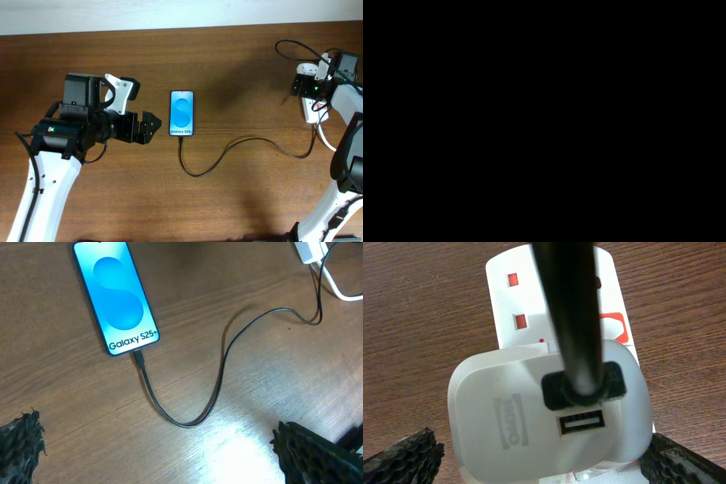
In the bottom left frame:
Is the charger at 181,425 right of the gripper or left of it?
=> right
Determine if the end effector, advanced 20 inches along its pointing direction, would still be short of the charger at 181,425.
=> no
